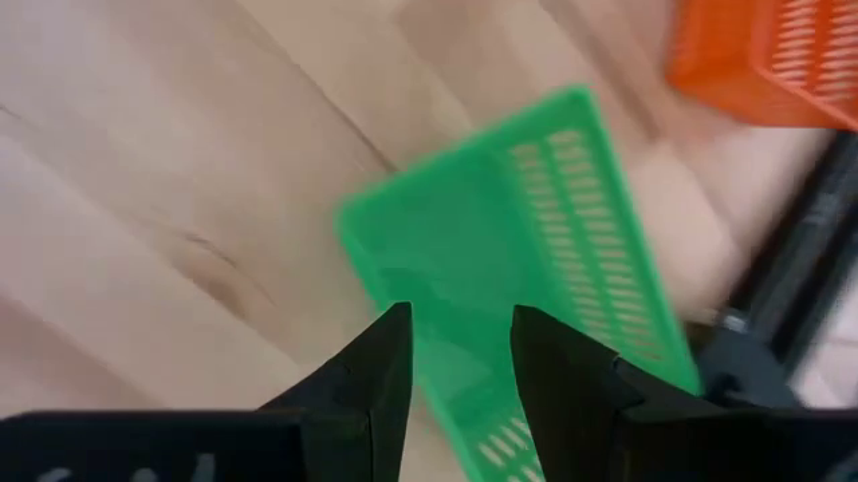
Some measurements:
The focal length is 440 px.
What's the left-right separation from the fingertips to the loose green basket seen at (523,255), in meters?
Estimate: 0.038 meters right.
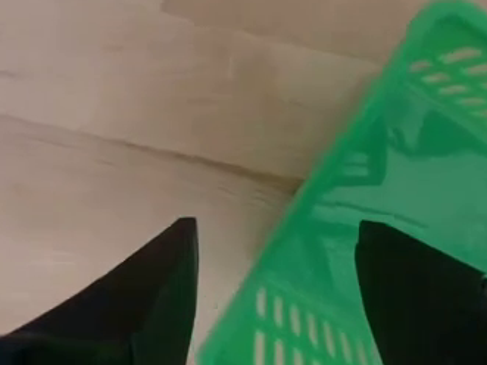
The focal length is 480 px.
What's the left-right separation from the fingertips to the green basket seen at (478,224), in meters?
Estimate: 0.076 meters right.
